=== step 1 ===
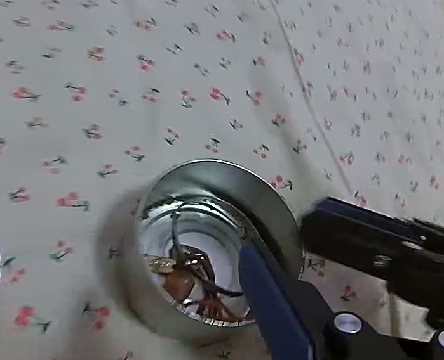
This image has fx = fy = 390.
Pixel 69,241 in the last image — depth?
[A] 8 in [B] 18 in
A
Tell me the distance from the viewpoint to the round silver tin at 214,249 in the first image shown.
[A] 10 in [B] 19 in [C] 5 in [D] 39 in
A
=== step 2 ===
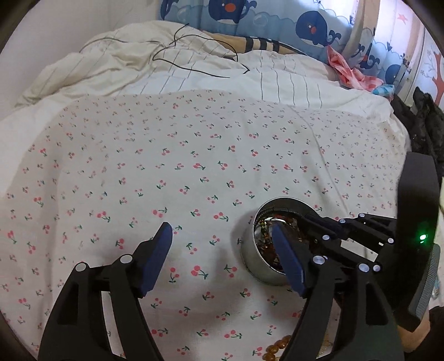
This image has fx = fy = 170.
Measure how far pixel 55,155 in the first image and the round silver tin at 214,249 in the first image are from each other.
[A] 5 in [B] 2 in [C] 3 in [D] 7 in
A
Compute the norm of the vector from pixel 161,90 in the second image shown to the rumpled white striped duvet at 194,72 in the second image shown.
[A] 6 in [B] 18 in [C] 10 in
A
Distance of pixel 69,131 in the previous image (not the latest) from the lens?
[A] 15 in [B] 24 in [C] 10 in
C
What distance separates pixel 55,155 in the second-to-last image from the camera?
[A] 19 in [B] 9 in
B
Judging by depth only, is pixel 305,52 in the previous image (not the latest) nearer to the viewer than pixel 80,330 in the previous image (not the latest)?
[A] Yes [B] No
B
